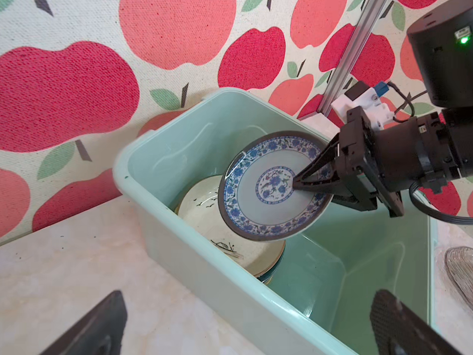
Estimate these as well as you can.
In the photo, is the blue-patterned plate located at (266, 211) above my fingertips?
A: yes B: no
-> A
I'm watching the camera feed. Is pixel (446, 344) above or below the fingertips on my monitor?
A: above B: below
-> B
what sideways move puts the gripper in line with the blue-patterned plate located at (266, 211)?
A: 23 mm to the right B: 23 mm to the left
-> A
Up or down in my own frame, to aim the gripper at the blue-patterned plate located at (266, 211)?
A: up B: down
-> B
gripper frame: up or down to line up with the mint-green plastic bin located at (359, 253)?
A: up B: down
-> B
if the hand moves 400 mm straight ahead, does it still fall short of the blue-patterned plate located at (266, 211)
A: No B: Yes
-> A
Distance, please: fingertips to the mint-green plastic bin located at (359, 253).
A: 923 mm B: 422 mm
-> B
